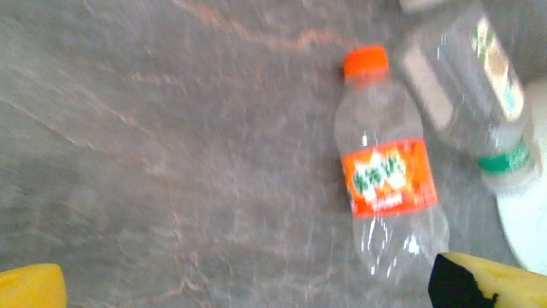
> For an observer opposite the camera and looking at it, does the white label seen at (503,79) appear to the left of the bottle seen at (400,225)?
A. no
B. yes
B
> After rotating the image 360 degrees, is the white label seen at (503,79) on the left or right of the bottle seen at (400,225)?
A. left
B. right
B
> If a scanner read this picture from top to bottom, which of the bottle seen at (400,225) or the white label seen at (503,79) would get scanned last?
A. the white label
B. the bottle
B
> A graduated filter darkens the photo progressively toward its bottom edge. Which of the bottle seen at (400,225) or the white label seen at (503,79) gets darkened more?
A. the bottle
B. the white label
A
